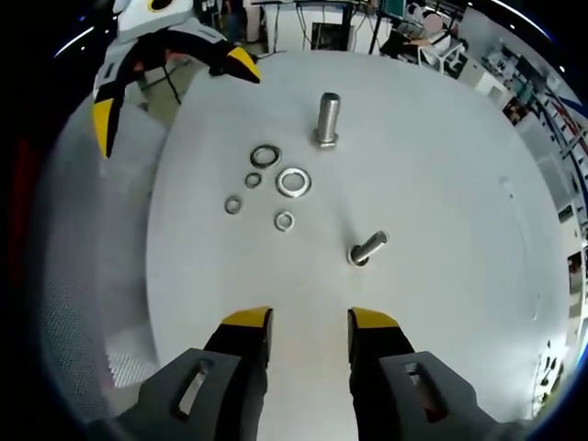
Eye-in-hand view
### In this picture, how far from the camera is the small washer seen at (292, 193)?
The small washer seen at (292, 193) sits about 19 cm away.

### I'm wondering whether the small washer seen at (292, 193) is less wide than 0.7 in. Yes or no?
No

